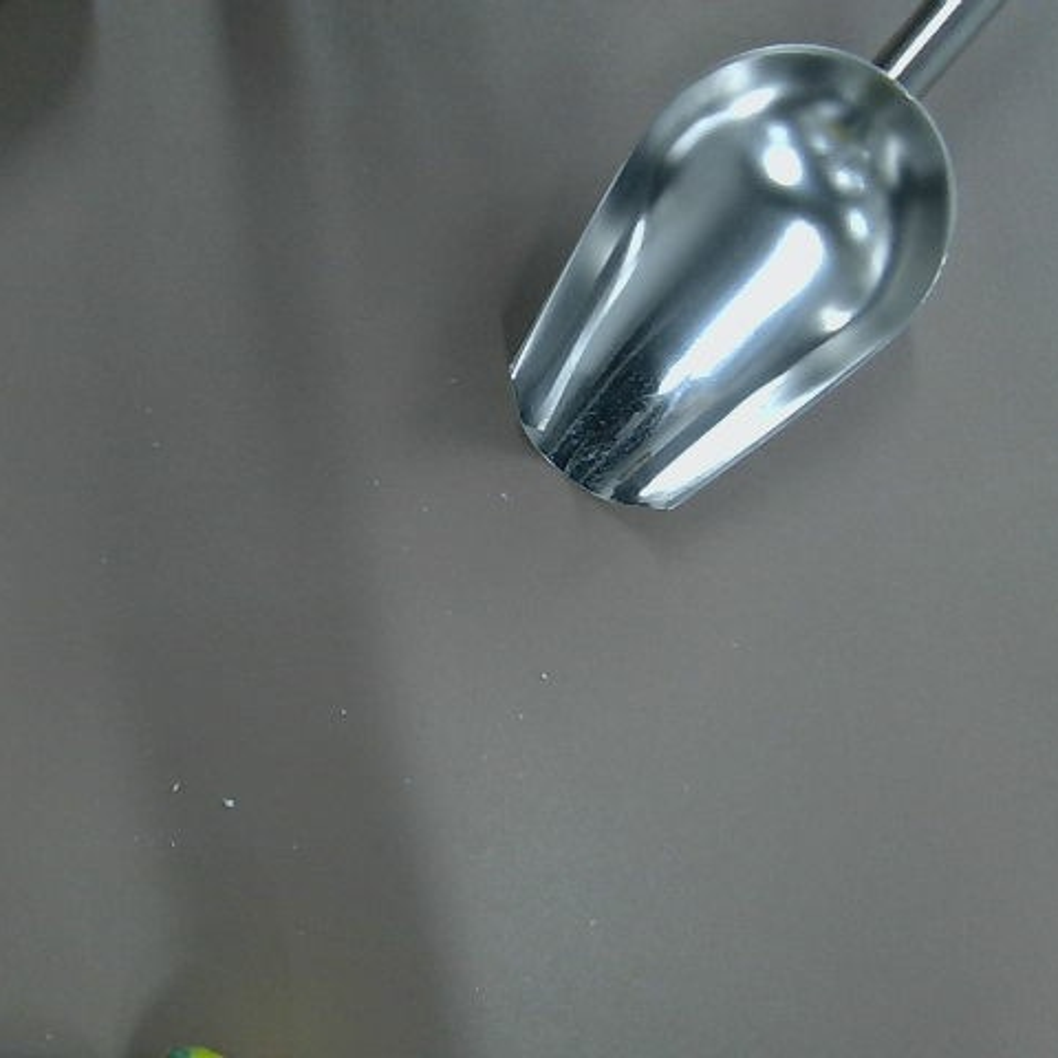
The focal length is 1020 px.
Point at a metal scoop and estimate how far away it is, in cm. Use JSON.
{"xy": [768, 236], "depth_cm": 32.3}
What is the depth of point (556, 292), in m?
0.328
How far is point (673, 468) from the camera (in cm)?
33.2
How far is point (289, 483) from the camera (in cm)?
35.6
